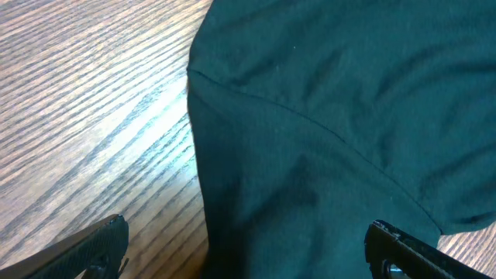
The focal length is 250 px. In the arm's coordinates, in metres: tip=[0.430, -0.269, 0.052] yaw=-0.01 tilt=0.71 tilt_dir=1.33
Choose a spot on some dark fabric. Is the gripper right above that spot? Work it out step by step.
Dark fabric: pixel (342, 97)
Going straight down, the gripper lands at: (228, 218)
Gap right in the picture ≈ 0.080 m
Gap up in the picture ≈ 0.085 m
Picture right, in the arm's axes = (cos(yaw), sin(yaw)) = (cos(-0.01), sin(-0.01)) = (1.000, -0.010)
Picture up, in the arm's axes = (-sin(yaw), cos(yaw)) = (0.010, 1.000)
Move = gap right * picture right + gap up * picture up = 0.080 * (1.000, -0.010) + 0.085 * (0.010, 1.000) = (0.081, 0.084) m
Target = tip + move = (0.430, -0.269) + (0.081, 0.084) = (0.511, -0.185) m
Length of the move = sqrt(0.081^2 + 0.084^2) = 0.117 m
Lined up (within 0.02 m)? 0.117 >= 0.02, so no
